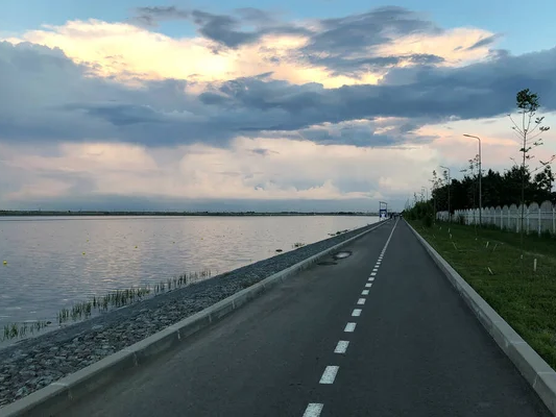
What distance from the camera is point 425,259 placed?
991 inches

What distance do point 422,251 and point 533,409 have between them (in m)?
25.3

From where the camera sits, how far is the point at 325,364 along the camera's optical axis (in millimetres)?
7085

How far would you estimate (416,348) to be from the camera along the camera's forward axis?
7.98 meters

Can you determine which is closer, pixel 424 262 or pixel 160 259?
pixel 424 262

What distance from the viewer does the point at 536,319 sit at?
30.9 ft

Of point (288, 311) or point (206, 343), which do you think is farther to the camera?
point (288, 311)

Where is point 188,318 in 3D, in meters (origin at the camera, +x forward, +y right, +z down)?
(9.75, -1.58, 1.94)

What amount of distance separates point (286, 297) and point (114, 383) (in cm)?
742

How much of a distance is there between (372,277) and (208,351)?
10.7 m

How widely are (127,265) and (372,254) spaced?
14353 millimetres

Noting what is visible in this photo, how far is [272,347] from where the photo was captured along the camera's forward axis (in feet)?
26.6

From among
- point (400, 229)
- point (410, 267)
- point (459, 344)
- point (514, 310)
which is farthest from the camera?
point (400, 229)

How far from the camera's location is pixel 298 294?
46.2 feet

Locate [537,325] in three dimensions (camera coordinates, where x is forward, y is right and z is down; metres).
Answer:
(9.00, 4.28, 1.93)

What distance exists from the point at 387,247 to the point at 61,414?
1194 inches

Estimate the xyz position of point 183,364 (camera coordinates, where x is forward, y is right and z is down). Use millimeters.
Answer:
(7222, -1234, 2031)

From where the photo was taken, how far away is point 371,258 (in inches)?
1041

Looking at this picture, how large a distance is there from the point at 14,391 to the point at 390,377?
14.0 ft

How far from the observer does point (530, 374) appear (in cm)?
628

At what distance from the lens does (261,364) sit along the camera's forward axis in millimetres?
7143

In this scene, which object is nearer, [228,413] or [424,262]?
[228,413]

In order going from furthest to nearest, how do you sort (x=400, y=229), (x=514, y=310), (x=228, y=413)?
(x=400, y=229)
(x=514, y=310)
(x=228, y=413)
